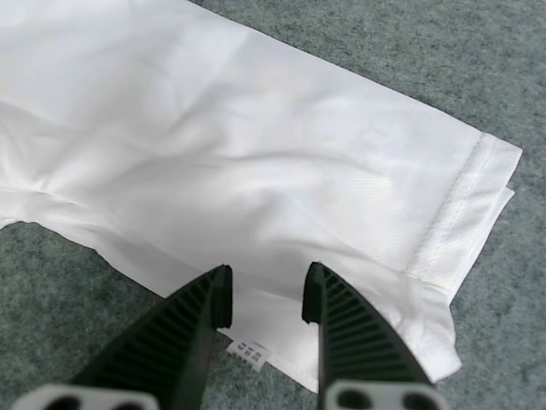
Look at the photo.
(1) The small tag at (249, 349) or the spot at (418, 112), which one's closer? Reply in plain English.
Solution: Between the small tag at (249, 349) and the spot at (418, 112), the nearer to the camera turns out to be the small tag at (249, 349).
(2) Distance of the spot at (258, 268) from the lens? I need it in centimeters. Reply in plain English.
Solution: The spot at (258, 268) is at a depth of 17.0 centimeters.
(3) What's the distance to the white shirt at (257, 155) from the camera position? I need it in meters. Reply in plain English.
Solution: The white shirt at (257, 155) has a depth from the camera of 0.191 meters.
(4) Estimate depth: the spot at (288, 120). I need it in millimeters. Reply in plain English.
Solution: Seen from the camera, the spot at (288, 120) lies at a depth of 201 millimeters.
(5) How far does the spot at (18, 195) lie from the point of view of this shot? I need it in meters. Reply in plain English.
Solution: From the viewpoint of this photo, the spot at (18, 195) is 0.177 meters away.
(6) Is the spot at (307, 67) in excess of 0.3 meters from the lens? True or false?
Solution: False
